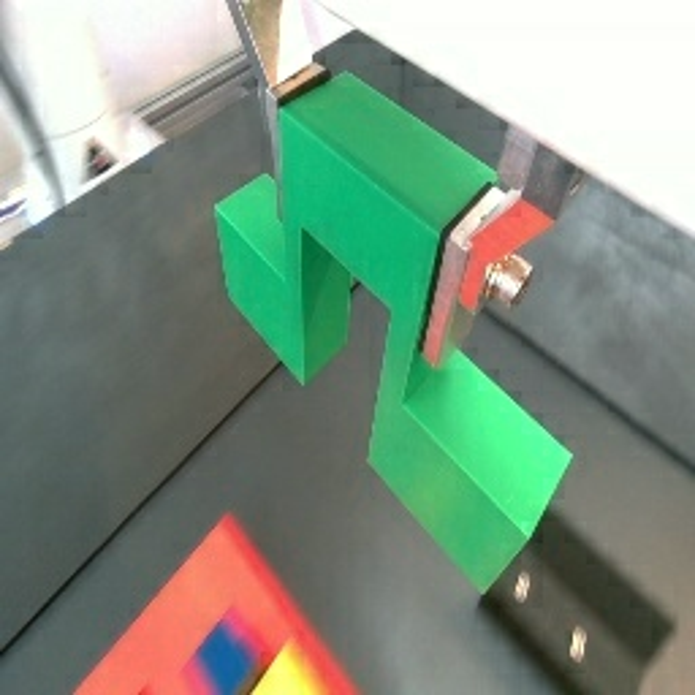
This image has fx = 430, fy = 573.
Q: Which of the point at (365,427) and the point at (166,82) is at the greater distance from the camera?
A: the point at (166,82)
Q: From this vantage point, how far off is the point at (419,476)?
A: 16.4 cm
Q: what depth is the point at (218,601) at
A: 31.7 cm
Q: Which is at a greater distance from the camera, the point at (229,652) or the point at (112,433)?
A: the point at (112,433)
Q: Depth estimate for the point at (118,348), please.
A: 39.4 cm
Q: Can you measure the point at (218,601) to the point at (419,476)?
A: 22.2 cm
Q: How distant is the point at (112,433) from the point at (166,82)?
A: 64.9 cm
